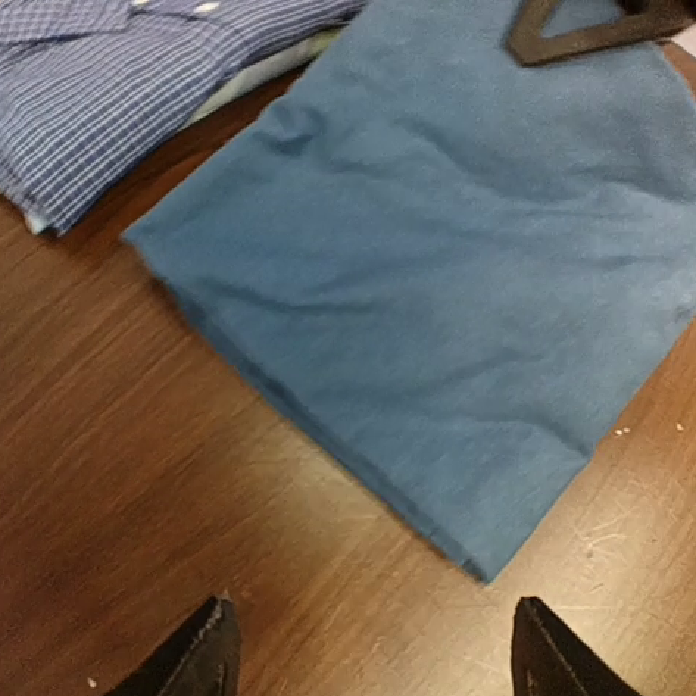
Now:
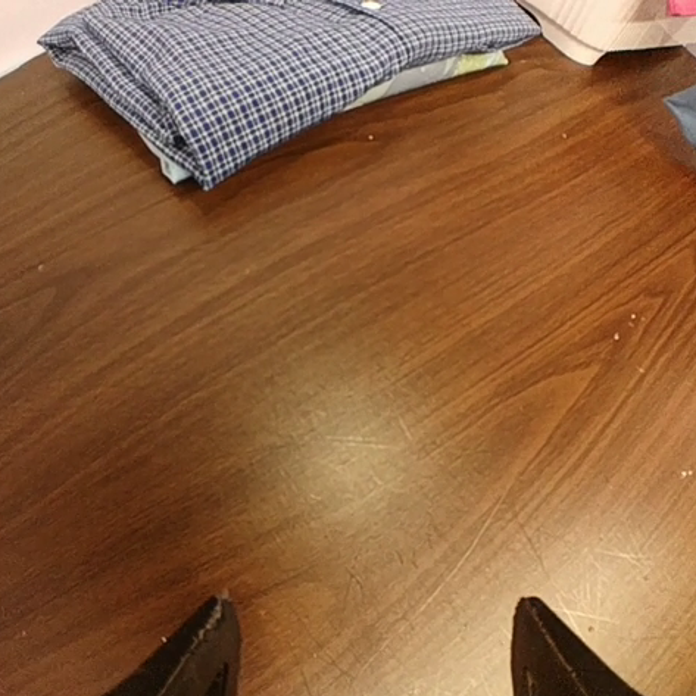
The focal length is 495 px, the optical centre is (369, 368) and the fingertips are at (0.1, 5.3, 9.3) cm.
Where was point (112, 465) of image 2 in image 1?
[17, 519]
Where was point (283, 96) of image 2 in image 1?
[118, 124]
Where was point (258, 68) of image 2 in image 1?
[91, 102]
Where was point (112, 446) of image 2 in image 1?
[14, 502]
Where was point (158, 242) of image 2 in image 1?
[31, 294]
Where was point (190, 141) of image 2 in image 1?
[35, 191]
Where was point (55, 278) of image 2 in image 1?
out of view
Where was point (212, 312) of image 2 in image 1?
[85, 354]
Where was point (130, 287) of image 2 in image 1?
[12, 344]
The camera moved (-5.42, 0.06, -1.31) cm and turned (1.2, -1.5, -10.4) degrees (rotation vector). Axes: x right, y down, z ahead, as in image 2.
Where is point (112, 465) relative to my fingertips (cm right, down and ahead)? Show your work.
In image 1: (17, 519)
Lens distortion: too large to triangulate
Depth ~ 20.1 cm
Right of the camera ~ -11.7 cm
Down from the camera ~ 4.4 cm
From the fingertips = (right, down, depth) - fingertips = (-11.7, 4.4, 20.1) - (0.1, 5.3, 9.3) = (-11.8, -0.9, 10.8) cm
Would closing now pinch that exact spot? no
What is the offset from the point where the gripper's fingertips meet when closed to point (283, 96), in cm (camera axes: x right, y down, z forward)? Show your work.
In image 1: (118, 124)
Lens distortion: too large to triangulate
Depth ~ 23.0 cm
Right of the camera ~ -4.5 cm
Down from the camera ~ -14.2 cm
From the fingertips = (right, down, depth) - fingertips = (-4.5, -14.2, 23.0) - (0.1, 5.3, 9.3) = (-4.6, -19.5, 13.7) cm
Would closing now pinch that exact spot? no
